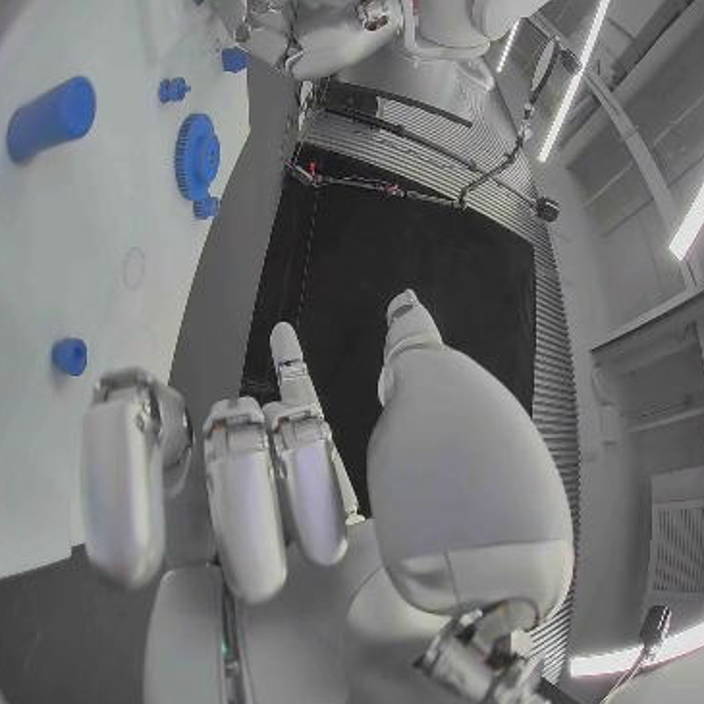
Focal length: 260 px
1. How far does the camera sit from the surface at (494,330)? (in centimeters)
113.3 cm
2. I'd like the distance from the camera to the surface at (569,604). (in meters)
0.895 m
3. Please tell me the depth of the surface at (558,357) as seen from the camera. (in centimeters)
133.6 cm
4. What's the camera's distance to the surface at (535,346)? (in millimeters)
1213 mm
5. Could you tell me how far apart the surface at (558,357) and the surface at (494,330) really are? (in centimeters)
66.8 cm
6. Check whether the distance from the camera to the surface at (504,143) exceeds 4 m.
no
